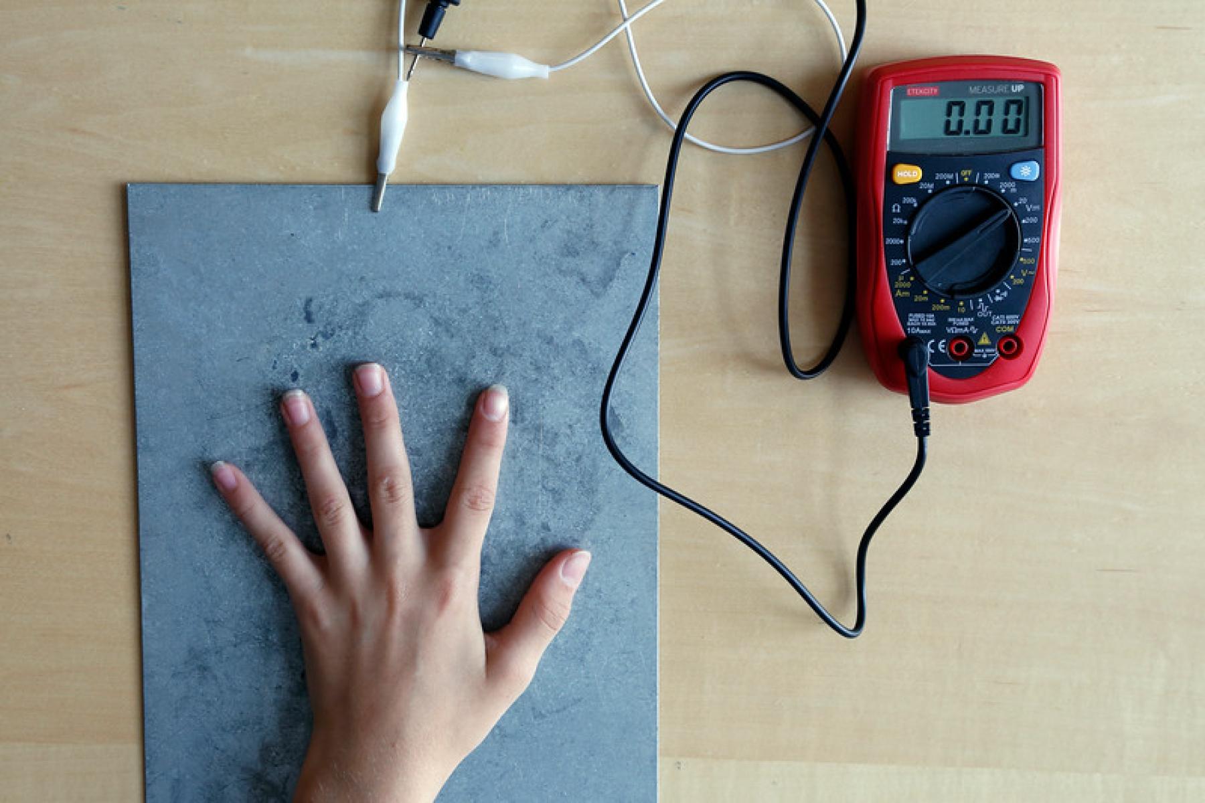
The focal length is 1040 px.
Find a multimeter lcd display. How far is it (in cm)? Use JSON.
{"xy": [967, 117], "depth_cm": 39.3}
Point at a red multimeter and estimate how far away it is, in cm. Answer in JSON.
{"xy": [959, 219], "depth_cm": 39.4}
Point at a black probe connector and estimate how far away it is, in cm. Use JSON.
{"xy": [917, 382], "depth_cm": 39.1}
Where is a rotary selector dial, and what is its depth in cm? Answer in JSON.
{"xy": [963, 241], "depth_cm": 39.0}
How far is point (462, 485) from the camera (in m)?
0.417
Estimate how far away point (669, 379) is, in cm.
42.4
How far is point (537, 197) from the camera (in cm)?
41.5
